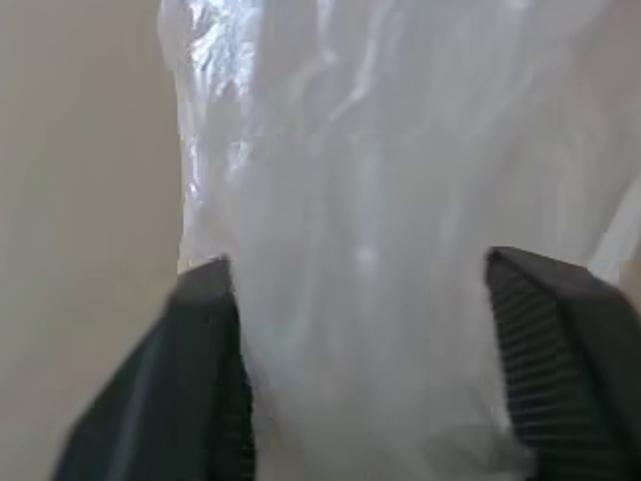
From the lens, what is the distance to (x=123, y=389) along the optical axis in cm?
7.2

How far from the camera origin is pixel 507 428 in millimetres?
82

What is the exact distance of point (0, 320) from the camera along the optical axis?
0.145 meters

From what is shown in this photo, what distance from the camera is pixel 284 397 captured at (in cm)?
8.3

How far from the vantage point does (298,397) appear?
8.2 cm

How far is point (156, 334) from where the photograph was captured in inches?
2.92
